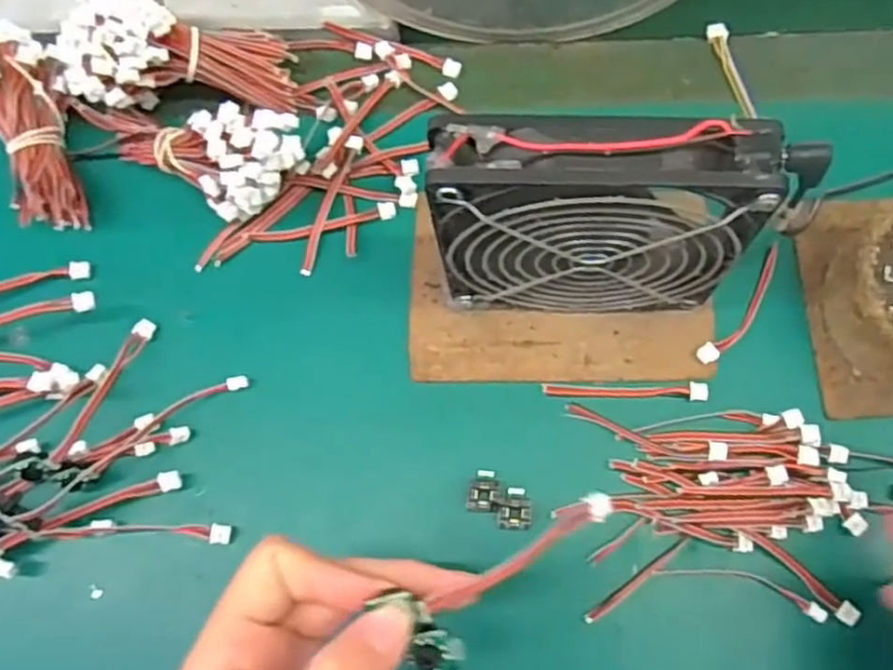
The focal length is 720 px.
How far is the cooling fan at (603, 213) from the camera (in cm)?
28.9
